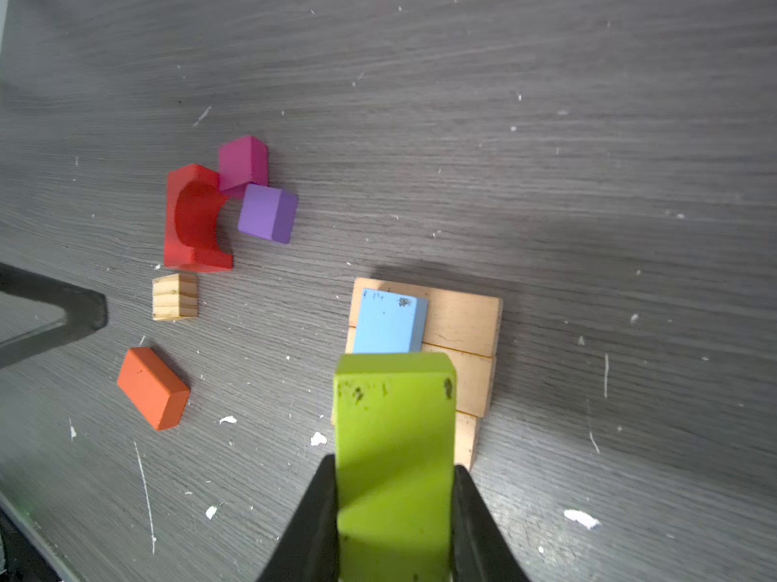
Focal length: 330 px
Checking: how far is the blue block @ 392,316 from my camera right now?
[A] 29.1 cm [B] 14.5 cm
B

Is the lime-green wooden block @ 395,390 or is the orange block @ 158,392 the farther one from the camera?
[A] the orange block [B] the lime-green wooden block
A

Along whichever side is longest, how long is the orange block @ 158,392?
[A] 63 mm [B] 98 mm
A

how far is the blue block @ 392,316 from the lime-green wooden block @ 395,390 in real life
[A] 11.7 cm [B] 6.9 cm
B

